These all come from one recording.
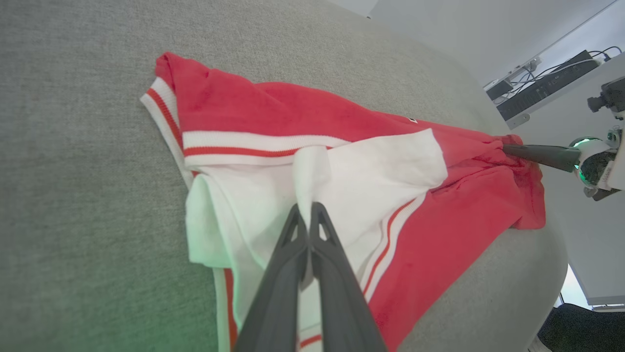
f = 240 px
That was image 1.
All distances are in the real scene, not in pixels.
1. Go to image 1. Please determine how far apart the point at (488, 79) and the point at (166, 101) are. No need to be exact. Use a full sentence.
A string stretched from the point at (488, 79) to the point at (166, 101) would measure 1.40 metres.
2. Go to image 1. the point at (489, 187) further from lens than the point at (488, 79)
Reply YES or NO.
NO
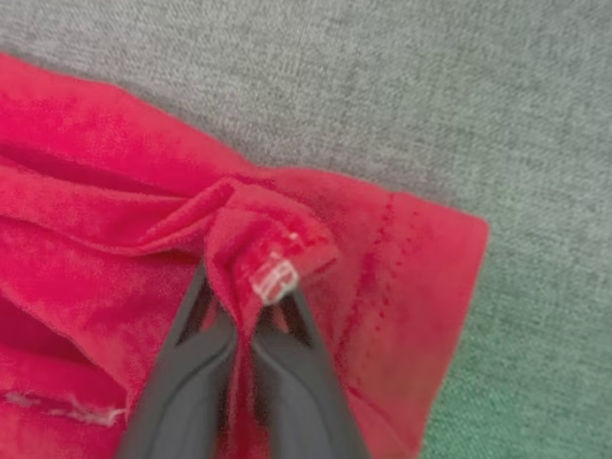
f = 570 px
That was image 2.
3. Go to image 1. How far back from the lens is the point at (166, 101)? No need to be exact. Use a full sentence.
The camera sees the point at (166, 101) at a depth of 0.12 metres.
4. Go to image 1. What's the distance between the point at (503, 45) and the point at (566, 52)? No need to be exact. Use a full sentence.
The point at (566, 52) lies at a distance from the point at (503, 45) of about 0.39 metres.
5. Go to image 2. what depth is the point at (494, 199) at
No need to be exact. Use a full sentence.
Seen from the camera, the point at (494, 199) lies at a depth of 0.12 metres.
